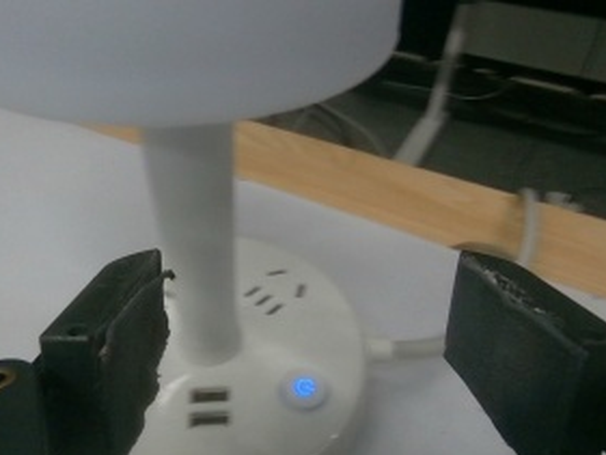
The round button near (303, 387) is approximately 1.6 centimeters in width.
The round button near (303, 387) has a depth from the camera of 16.0 centimeters.
